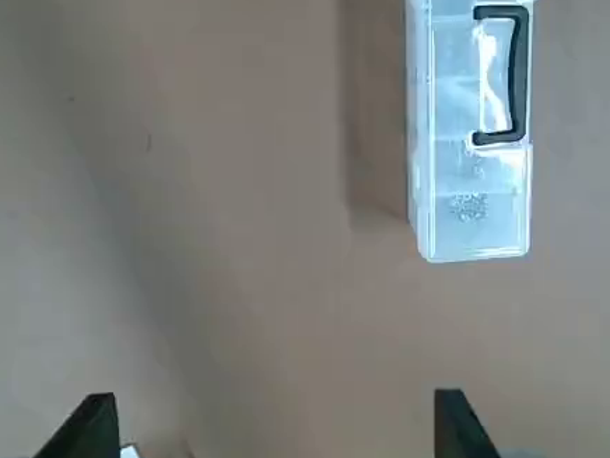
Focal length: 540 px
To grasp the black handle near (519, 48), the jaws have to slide right.
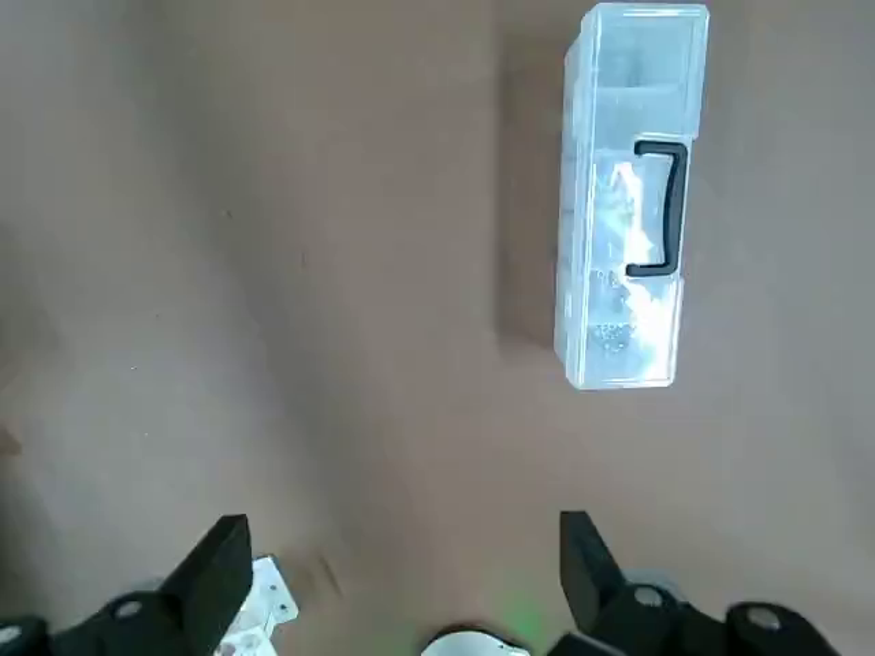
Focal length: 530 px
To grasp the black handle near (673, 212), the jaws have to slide right.
